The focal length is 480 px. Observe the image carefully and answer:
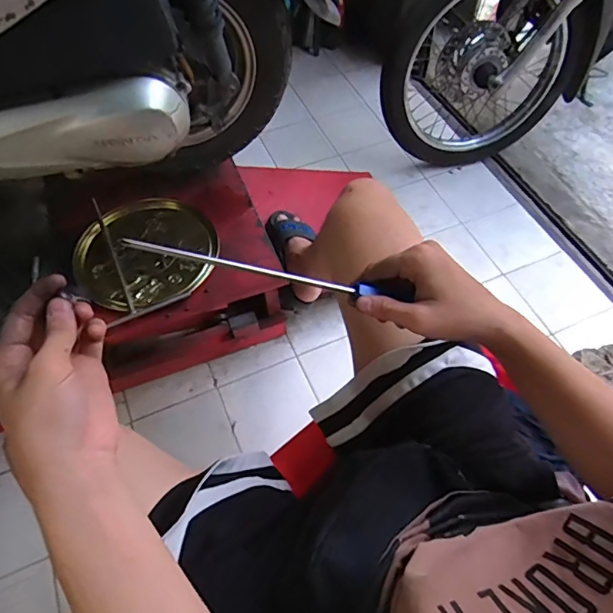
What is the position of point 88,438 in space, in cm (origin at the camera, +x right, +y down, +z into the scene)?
(-14.1, 8.5, 31.4)

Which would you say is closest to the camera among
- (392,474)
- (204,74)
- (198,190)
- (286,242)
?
(392,474)

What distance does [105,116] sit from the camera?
683 millimetres

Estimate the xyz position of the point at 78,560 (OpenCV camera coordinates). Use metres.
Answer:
(-0.135, 0.150, 0.287)

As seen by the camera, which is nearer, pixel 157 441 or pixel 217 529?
pixel 217 529

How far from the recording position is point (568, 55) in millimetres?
1294

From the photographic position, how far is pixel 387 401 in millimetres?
525

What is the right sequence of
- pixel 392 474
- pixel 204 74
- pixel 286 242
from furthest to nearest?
pixel 286 242 → pixel 204 74 → pixel 392 474

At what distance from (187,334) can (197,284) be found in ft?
1.009

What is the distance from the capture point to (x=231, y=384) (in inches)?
43.91

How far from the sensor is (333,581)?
1.316ft

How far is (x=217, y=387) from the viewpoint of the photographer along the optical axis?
1.113 metres

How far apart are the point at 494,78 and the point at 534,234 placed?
424 mm

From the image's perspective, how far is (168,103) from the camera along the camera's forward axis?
2.279 feet

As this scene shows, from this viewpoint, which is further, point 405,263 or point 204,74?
point 204,74

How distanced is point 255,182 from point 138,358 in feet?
1.730

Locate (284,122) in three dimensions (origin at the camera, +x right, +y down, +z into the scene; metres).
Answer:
(-0.074, -0.617, 1.618)

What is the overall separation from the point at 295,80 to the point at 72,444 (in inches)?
66.59

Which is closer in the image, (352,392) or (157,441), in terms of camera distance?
(352,392)

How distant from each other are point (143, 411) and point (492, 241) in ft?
3.230

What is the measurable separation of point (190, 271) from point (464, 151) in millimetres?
943

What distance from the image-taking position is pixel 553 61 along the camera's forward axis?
50.97 inches

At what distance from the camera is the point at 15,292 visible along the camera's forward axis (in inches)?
33.57
